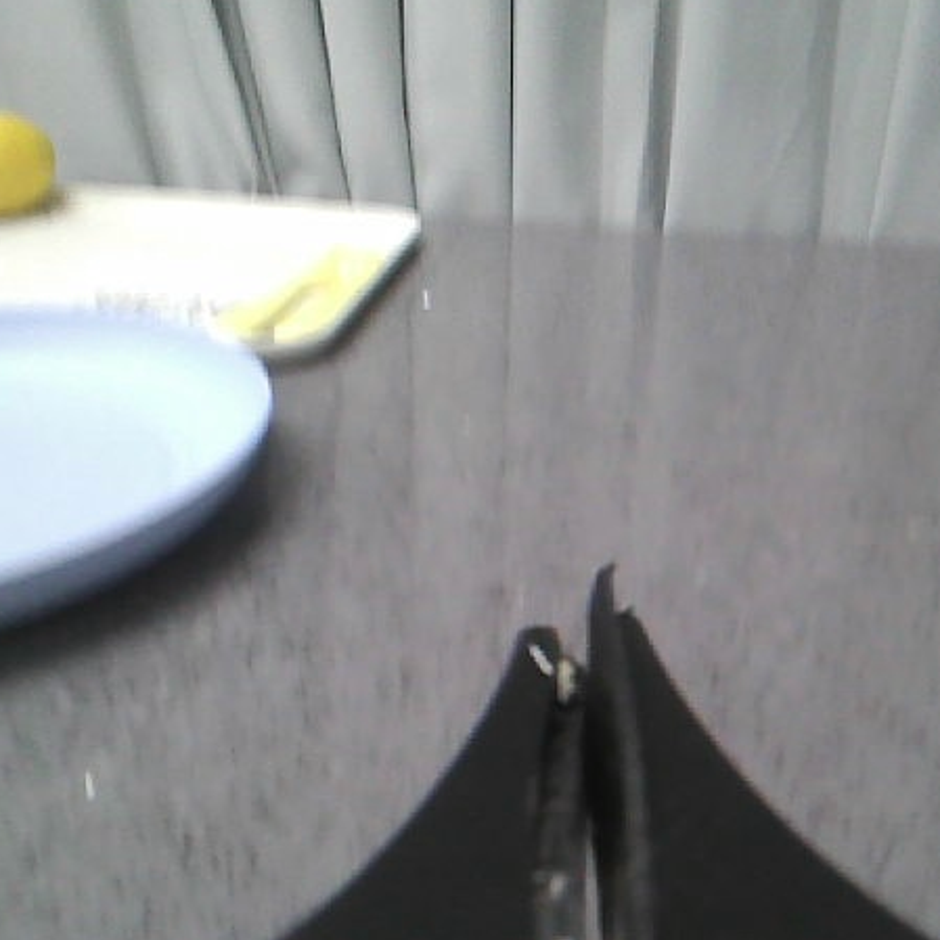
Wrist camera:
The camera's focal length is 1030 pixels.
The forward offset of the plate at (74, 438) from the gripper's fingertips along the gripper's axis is 27.1 cm.
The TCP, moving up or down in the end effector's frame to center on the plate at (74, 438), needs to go 7.6 cm down.
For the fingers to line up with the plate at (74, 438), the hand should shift 19.2 cm to the left.
